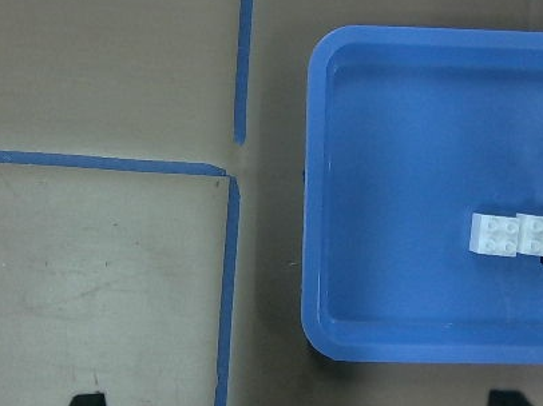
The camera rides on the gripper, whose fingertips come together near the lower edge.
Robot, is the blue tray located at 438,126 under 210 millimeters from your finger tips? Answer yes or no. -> no
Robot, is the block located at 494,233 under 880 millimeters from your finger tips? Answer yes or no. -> yes
